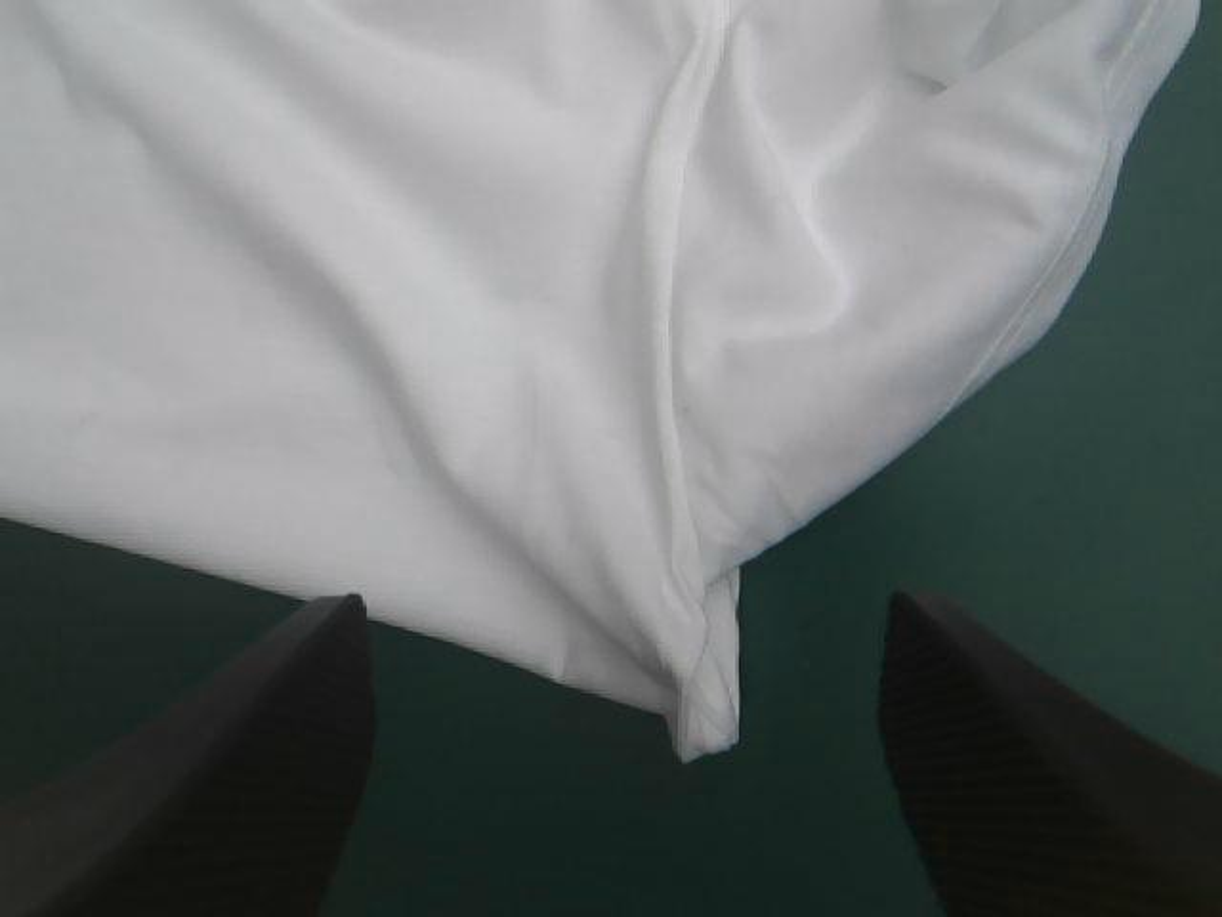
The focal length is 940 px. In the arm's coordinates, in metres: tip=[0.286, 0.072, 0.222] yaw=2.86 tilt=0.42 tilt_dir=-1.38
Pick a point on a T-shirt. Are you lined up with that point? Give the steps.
T-shirt: at (478, 287)
Spot straight below the gripper: (713, 535)
Error right in the image ≈ -0.069 m
Error up in the image ≈ 0.070 m
Image right, in the arm's axes = (cos(yaw), sin(yaw)) = (cos(2.86), sin(2.86)) = (-0.961, 0.278)
Image up, in the arm's axes = (-sin(yaw), cos(yaw)) = (-0.278, -0.961)
Move = error right × image right + error up × image up = -0.069 × (-0.961, 0.278) + 0.070 × (-0.278, -0.961) = (0.047, -0.086) m
New position = tip + move = (0.286, 0.072) + (0.047, -0.086) = (0.333, -0.014) m
Length of the move = √(0.047² + (-0.086)²) = 0.098 m
Lined up (within 0.02 m)? 0.098 ≥ 0.02, so no
